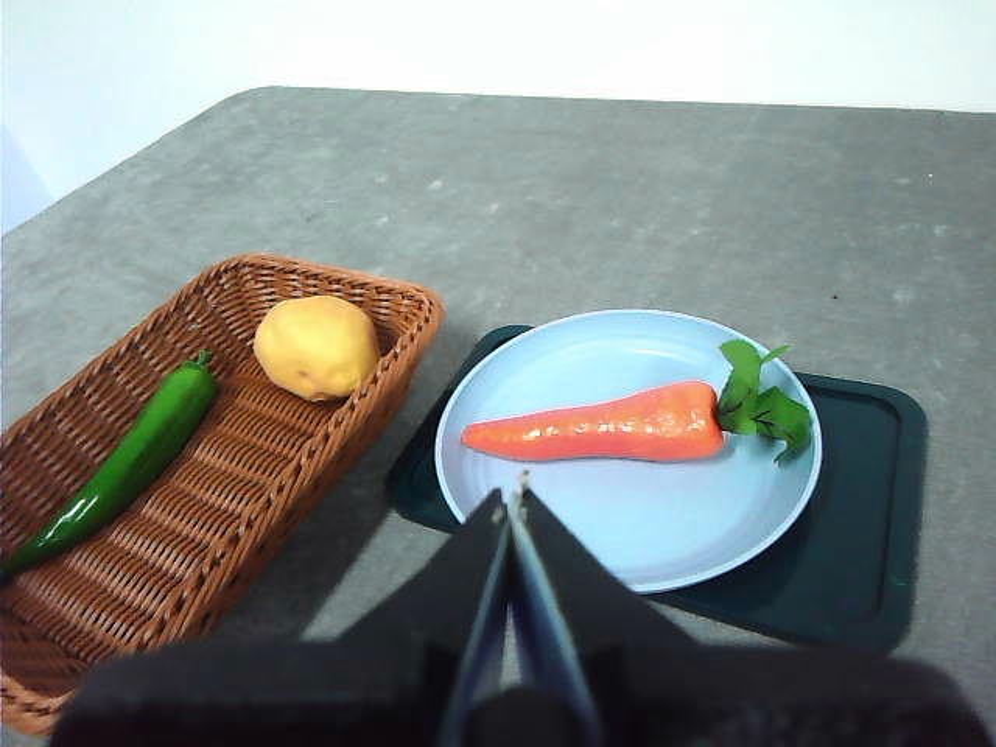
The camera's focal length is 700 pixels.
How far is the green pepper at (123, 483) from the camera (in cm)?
39.4
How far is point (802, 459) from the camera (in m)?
0.348
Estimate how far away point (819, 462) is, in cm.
33.6
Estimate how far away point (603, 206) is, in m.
0.611
